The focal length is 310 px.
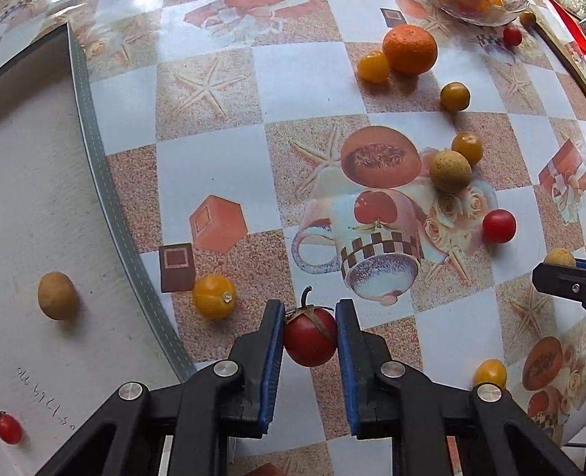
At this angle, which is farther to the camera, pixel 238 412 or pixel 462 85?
pixel 462 85

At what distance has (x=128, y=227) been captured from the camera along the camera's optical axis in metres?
0.158

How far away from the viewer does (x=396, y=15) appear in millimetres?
204

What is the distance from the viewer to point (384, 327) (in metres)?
0.168

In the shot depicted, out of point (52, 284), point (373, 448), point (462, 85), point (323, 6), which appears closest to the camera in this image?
point (52, 284)

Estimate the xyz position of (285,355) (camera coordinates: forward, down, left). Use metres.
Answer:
(0.161, 0.063, 0.004)

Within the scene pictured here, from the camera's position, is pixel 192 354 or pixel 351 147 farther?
pixel 351 147

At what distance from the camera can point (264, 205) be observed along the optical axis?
0.171 metres

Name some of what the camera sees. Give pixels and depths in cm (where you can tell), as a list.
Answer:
- small red tomato (8, 426)
- tan fruit (449, 170): 16.3 cm
- green stem (304, 296)

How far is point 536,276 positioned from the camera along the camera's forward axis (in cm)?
15.0

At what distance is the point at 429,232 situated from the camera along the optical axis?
0.179 m

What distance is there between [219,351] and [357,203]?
113 mm

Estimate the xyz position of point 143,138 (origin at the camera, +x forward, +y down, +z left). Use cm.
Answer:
(17.0, -6.0, 9.2)

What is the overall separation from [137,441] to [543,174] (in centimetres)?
29.8

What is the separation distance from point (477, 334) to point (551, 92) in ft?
0.862

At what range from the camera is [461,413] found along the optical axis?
6.1 centimetres

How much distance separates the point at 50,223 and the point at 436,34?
1.053 ft

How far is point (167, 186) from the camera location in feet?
0.548
